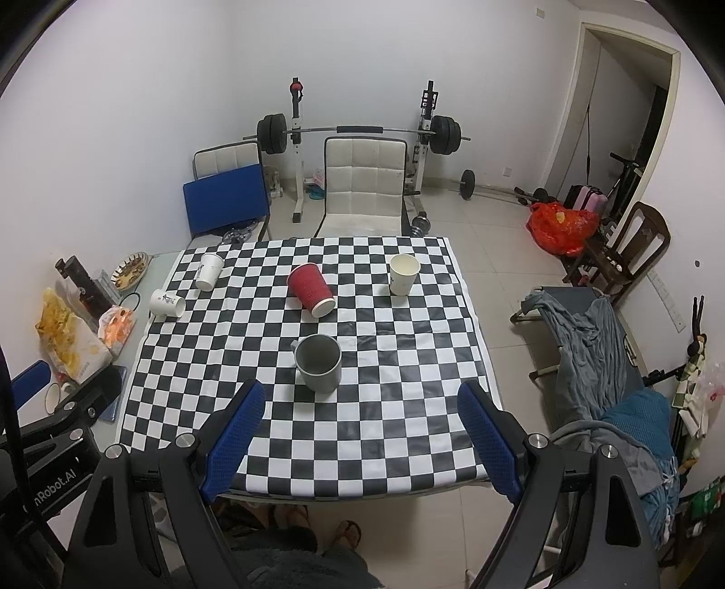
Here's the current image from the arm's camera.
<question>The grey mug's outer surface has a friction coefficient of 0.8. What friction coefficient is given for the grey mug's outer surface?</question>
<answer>The grey mug's outer surface has a friction coefficient of 0.8.</answer>
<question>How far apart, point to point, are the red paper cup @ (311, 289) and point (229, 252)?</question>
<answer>375mm</answer>
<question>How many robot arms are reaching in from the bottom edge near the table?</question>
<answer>There are two robot arms at the bottom edge.</answer>
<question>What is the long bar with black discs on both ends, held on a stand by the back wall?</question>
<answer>A barbell with weight plates</answer>
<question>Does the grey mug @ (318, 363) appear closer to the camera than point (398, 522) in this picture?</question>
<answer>yes</answer>
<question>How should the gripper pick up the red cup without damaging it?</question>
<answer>Grip the sides gently, don't squeeze</answer>
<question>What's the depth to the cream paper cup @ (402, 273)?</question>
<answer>636mm</answer>
